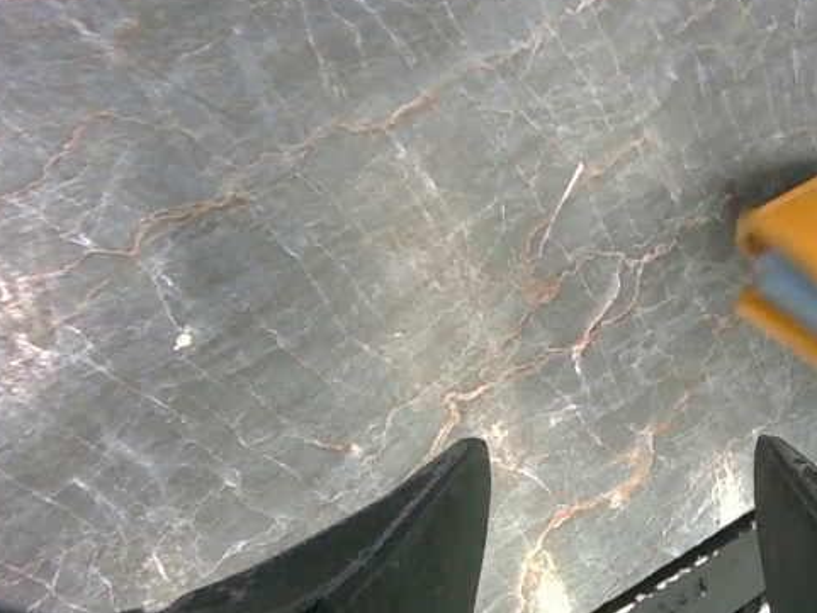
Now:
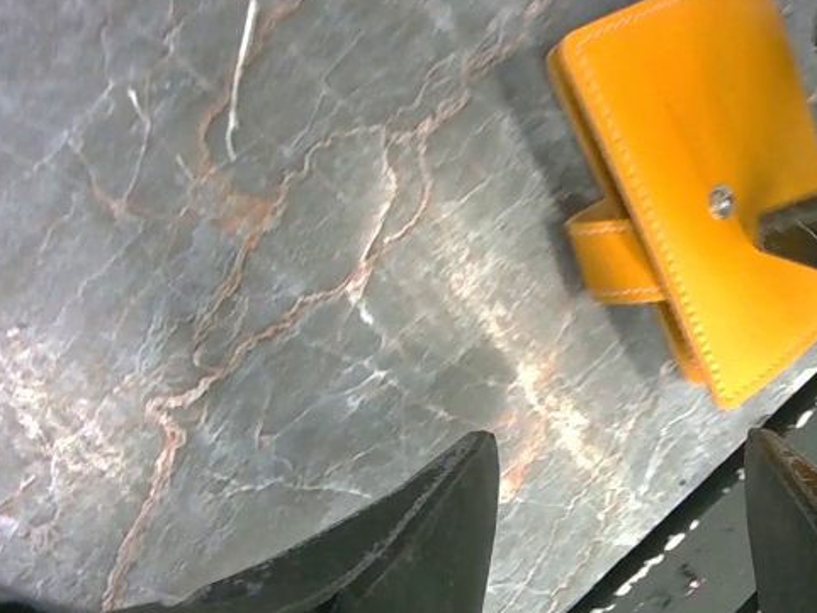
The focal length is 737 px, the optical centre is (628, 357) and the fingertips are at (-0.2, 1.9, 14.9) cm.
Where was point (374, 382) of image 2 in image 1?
[568, 411]
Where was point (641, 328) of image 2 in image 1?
[723, 414]
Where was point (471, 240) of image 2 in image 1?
[648, 334]
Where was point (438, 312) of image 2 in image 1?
[617, 375]
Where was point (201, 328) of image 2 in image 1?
[490, 355]
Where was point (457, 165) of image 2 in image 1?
[655, 285]
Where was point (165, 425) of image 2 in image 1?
[452, 410]
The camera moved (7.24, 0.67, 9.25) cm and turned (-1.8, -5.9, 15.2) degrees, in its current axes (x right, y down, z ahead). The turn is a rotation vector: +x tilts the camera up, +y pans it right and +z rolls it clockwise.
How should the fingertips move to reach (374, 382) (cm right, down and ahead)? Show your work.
Match in image 1: (568, 411)
Lens distortion: small
Without the rotation = (568, 411) rotated by (1.8, 5.9, -15.2) degrees = (656, 392)
Parallax in x = 656 - 374 = 282 px
Pixels from centre = 656 - 628 = 28 px
Depth = (focal length * move right - pixels from centre * move ahead) / parallax = (737 * 7.24 - 28 * 9.25) / 282 = (5335.88 - 259) / 282 = 5076.88 / 282 = 18.0 cm
Right of the camera = (x - centre x) * depth / focal length = (374 - 628) * 18.0 / 737 = -6.2 cm
Down from the camera = (y - centre y) * depth / focal length = (382 - 357) * 18.0 / 737 = 0.6 cm
Offset = (right, down, depth) - fingertips = (-6.2, 0.6, 18.0) - (-0.2, 1.9, 14.9) = (-6.0, -1.3, 3.1) cm
Would closing now pinch that exact spot? no
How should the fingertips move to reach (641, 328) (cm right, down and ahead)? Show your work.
Match in image 1: (723, 414)
Lens distortion: small
Without the rotation = (723, 414) rotated by (1.8, 5.9, -15.2) degrees = (809, 354)
Parallax in x = 809 - 641 = 168 px
Pixels from centre = 809 - 628 = 181 px
Depth = (focal length * move right - pixels from centre * move ahead) / parallax = (737 * 7.24 - 181 * 9.25) / 168 = (5335.88 - 1674.25) / 168 = 3661.63 / 168 = 21.8 cm
Right of the camera = (x - centre x) * depth / focal length = (641 - 628) * 21.8 / 737 = 0.4 cm
Down from the camera = (y - centre y) * depth / focal length = (328 - 357) * 21.8 / 737 = -0.9 cm
Offset = (right, down, depth) - fingertips = (0.4, -0.9, 21.8) - (-0.2, 1.9, 14.9) = (0.6, -2.8, 6.9) cm
Would closing now pinch that exact spot? no
